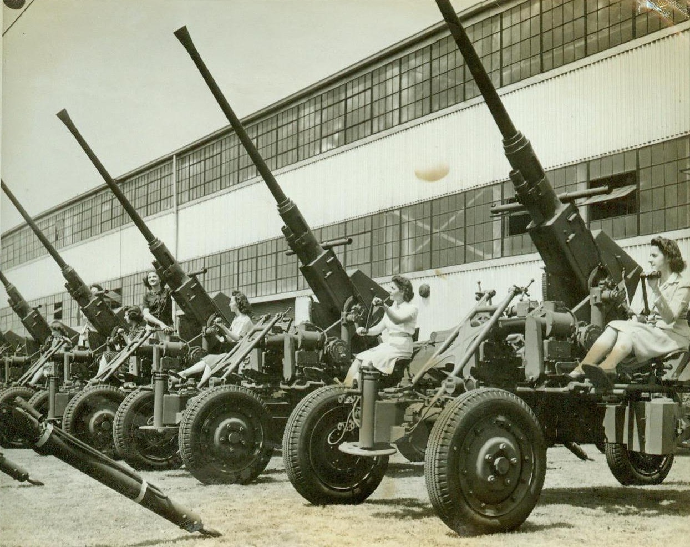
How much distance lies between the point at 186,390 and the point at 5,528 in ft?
11.2

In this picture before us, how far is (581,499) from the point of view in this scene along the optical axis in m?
7.43

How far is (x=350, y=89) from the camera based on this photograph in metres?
16.6

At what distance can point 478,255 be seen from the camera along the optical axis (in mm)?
15461

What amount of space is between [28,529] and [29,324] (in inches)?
488

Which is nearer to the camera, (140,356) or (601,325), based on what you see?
(601,325)

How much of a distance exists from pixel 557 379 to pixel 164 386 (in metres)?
4.64

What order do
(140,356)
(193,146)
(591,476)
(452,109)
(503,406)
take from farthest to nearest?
(193,146) → (452,109) → (140,356) → (591,476) → (503,406)

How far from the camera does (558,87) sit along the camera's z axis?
13.6 meters

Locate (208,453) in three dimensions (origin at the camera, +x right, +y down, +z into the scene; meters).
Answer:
(-1.37, 1.81, 8.33)

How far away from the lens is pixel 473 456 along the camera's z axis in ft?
18.4

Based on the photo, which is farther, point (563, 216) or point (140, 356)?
point (140, 356)

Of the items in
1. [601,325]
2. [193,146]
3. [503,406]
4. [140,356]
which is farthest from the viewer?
[193,146]

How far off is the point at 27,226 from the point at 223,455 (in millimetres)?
9465

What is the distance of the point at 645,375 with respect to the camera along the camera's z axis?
712 centimetres

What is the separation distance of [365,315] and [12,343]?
11031 mm

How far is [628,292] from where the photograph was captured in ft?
25.8

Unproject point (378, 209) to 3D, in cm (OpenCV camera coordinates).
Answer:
(67, -129, 1675)

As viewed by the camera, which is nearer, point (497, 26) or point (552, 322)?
point (552, 322)

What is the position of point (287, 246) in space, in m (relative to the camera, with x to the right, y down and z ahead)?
(-1.40, -0.65, 20.05)

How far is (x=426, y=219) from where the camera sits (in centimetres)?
1612

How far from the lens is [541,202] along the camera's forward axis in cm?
766

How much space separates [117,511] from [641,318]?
474cm
